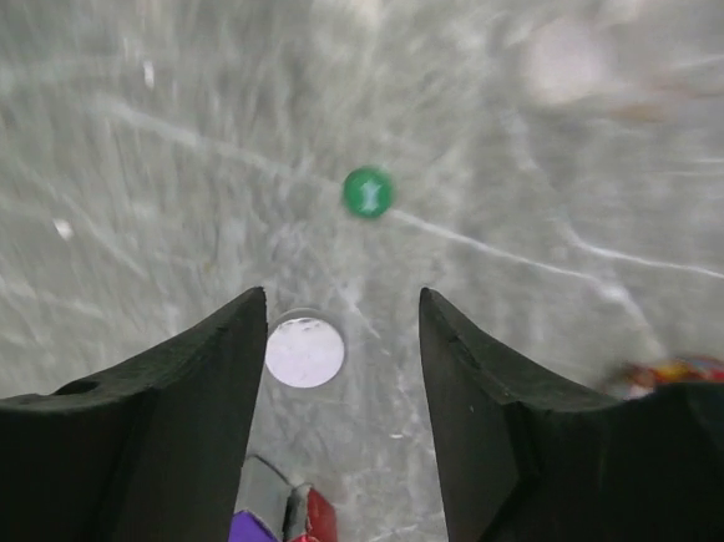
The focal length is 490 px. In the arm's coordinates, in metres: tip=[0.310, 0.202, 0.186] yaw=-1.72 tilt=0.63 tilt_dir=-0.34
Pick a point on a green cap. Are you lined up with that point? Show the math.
Green cap: pixel (366, 186)
Spot straight below the gripper: (317, 204)
Gap right in the image ~ 0.028 m
Gap up in the image ~ 0.012 m
Image right, in the arm's axes = (cos(yaw), sin(yaw)) = (cos(-1.72), sin(-1.72)) = (-0.149, -0.989)
Image up, in the arm's axes = (-sin(yaw), cos(yaw)) = (0.989, -0.149)
Move = gap right * image right + gap up * image up = 0.028 * (-0.149, -0.989) + 0.012 * (0.989, -0.149) = (0.008, -0.029) m
Target = tip + move = (0.310, 0.202) + (0.008, -0.029) = (0.318, 0.173) m
Distance to move = sqrt(0.008**2 + (-0.029)**2) = 0.030 m
Lined up (within 0.02 m)? 0.030 >= 0.02, so no
